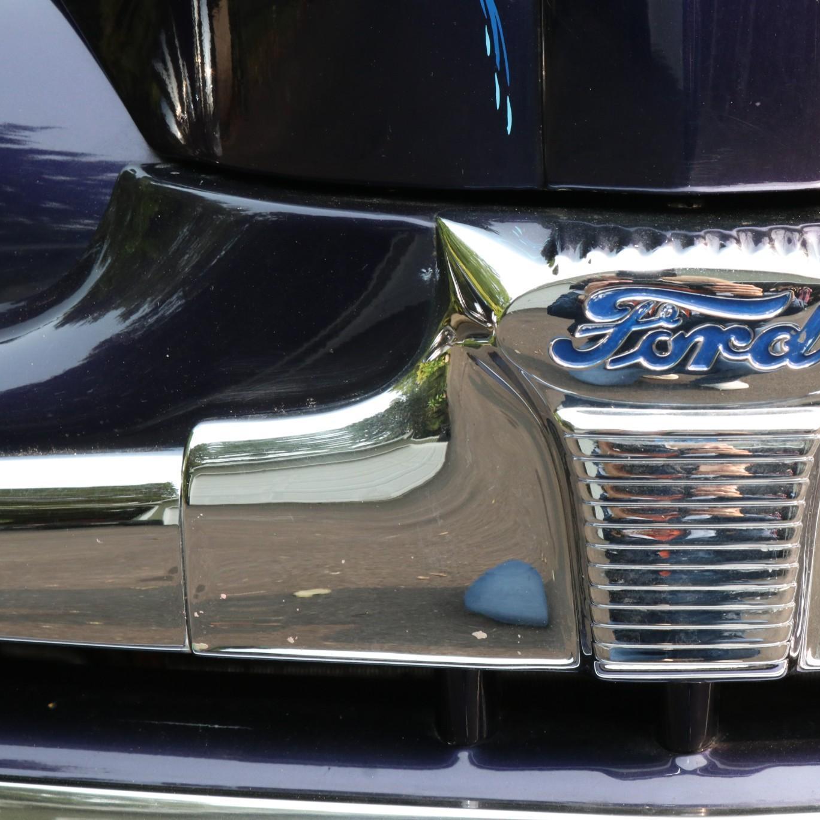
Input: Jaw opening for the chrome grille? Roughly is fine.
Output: 98 millimetres
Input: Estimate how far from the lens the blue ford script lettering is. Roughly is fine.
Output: 640 millimetres
